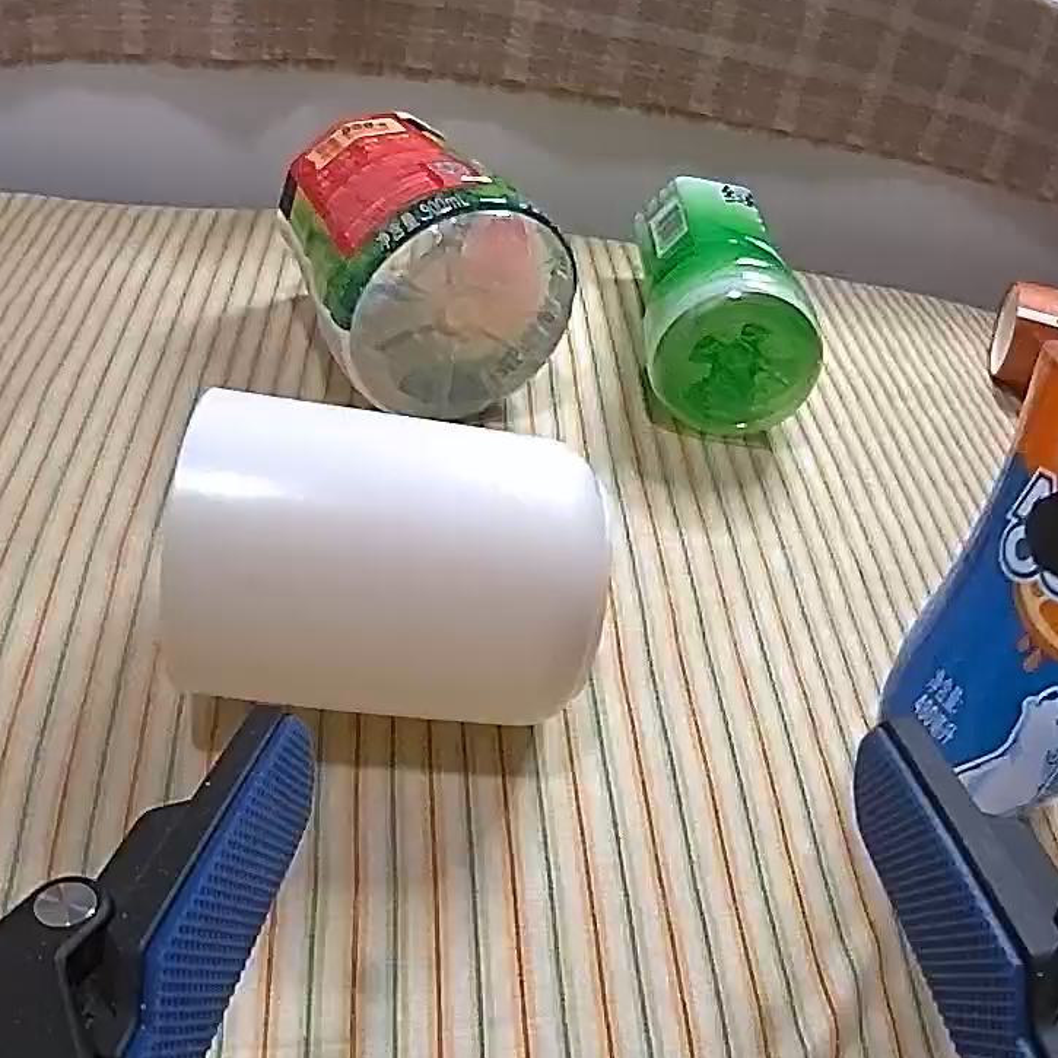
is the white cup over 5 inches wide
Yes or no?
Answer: no
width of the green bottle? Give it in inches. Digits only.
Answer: 2.2
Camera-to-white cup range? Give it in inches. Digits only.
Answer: 6.7
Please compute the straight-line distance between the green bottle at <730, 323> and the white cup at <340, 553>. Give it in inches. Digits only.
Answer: 6.7
